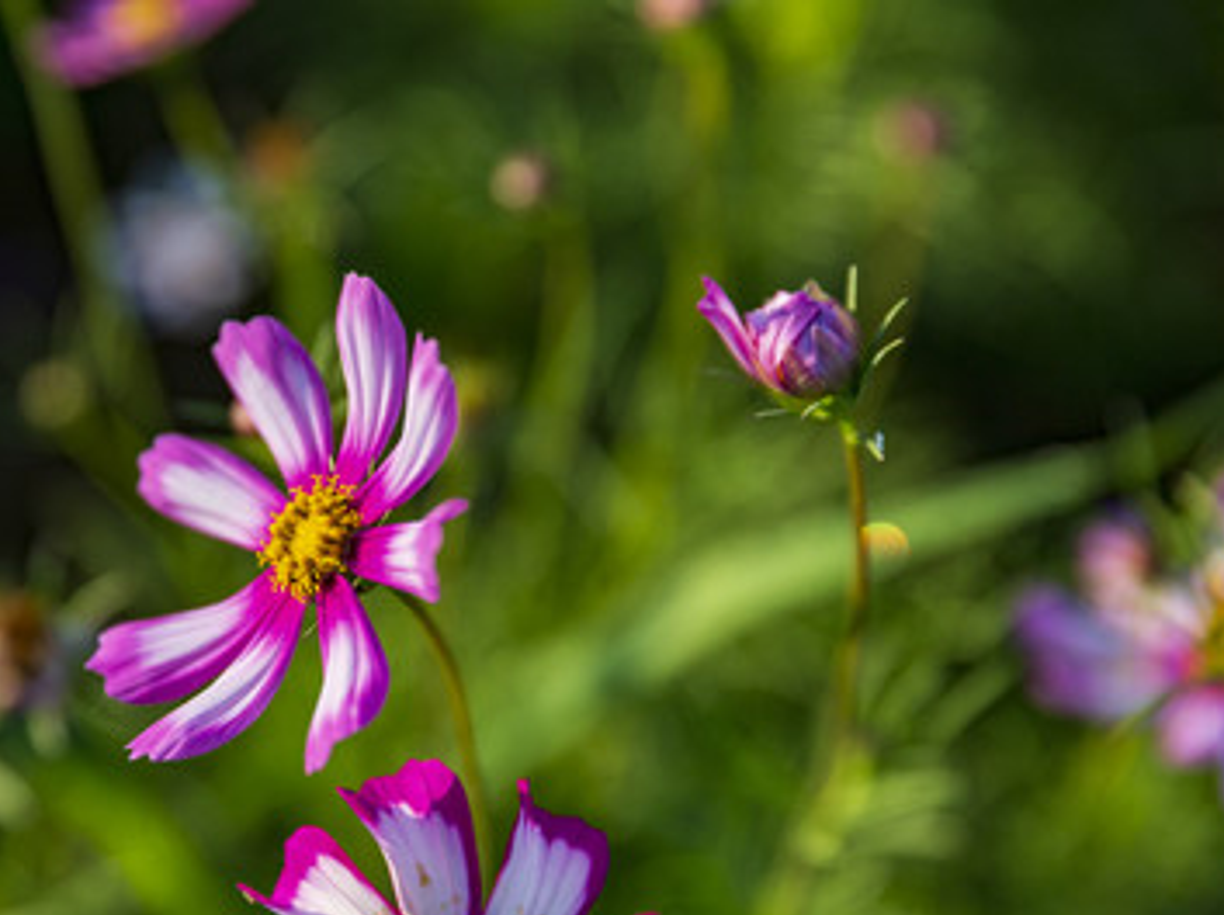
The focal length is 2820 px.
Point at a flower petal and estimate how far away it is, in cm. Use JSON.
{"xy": [369, 372], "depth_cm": 35.7}
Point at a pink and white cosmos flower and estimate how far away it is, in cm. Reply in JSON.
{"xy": [292, 532], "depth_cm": 37.2}
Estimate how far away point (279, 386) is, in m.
0.368
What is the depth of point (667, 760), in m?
0.550
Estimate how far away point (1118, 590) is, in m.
0.489
